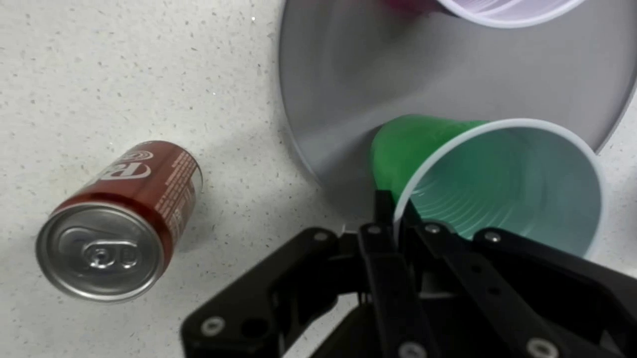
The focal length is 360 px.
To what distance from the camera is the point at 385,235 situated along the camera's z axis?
0.398 feet

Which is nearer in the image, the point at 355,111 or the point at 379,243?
the point at 379,243

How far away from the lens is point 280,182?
27.7 centimetres

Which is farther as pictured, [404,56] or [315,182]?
[315,182]

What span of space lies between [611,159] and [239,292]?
345 mm

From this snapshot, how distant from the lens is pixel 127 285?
0.17m

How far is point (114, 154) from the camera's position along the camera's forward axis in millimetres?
254

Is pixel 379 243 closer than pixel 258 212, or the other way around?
pixel 379 243

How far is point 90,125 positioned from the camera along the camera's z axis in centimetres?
24.5

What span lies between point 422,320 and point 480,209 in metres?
0.16

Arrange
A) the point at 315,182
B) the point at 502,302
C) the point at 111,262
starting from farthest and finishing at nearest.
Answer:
1. the point at 315,182
2. the point at 111,262
3. the point at 502,302

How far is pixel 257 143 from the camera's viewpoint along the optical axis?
264mm

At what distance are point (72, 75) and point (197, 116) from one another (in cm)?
8.0

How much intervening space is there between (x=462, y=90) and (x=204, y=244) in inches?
9.03

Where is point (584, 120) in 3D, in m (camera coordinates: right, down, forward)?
(0.206, -0.043, 0.284)

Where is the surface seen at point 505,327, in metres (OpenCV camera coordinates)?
(0.038, 0.032, 0.075)

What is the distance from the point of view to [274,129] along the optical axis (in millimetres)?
262

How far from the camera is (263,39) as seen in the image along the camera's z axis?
0.790ft

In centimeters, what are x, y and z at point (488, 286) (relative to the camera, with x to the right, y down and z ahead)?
(4.1, 2.7, 8.8)

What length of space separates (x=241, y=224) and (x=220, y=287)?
0.06 meters

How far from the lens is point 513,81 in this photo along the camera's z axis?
0.27 m

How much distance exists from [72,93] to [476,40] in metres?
0.28

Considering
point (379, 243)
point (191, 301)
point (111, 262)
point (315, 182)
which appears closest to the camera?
point (379, 243)
